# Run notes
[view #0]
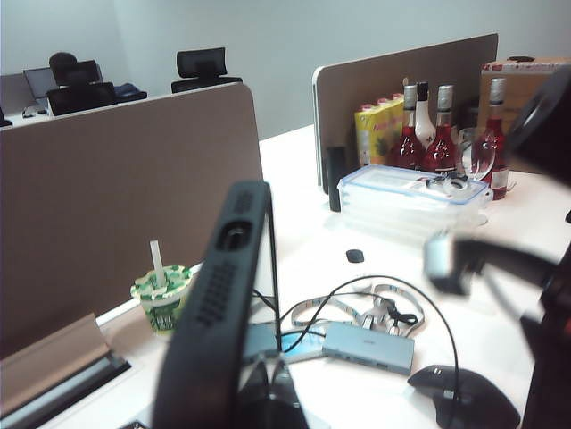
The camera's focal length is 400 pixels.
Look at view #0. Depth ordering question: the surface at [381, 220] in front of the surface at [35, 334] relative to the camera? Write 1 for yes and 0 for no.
0
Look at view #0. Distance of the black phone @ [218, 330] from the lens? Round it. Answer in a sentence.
The black phone @ [218, 330] has a depth from the camera of 7 centimeters.
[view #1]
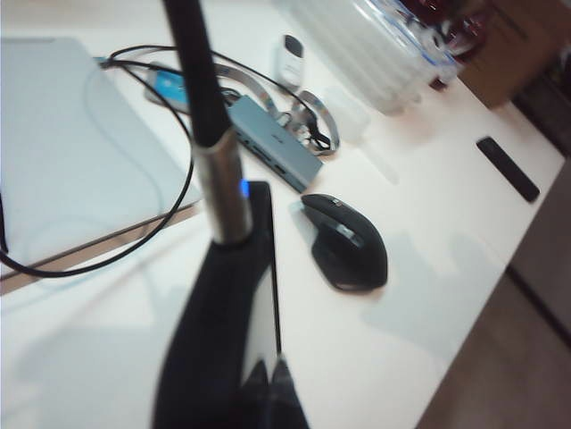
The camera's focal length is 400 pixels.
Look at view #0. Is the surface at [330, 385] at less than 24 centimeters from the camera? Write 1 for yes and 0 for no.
0
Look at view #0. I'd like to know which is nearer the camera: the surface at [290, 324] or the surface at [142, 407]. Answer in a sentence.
Between the surface at [290, 324] and the surface at [142, 407], the one more in the foreground is the surface at [142, 407].
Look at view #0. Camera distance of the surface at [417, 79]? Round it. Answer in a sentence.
The surface at [417, 79] sits 125 centimeters from the camera.
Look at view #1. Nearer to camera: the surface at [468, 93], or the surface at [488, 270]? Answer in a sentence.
Between the surface at [488, 270] and the surface at [468, 93], the nearer to the camera turns out to be the surface at [488, 270].
